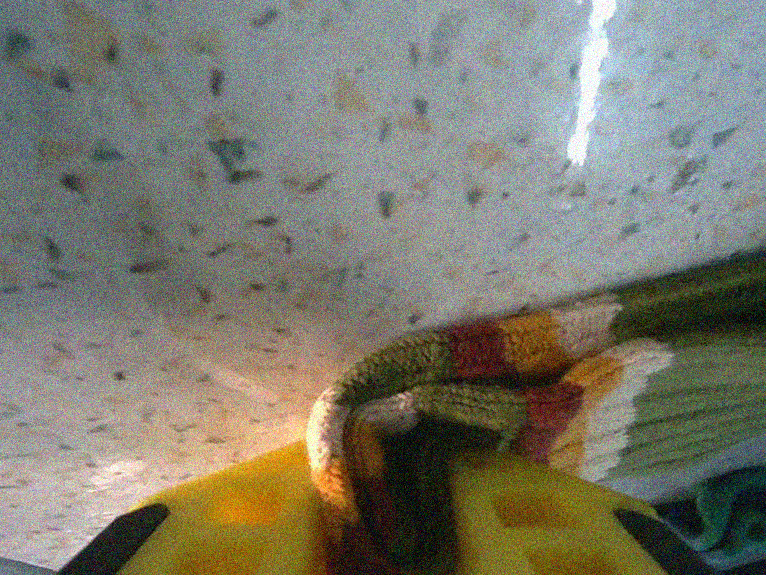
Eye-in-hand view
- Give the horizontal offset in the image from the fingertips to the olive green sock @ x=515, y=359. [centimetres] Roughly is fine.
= 2 right
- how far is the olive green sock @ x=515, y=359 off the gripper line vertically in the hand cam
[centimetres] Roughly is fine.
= 3 up
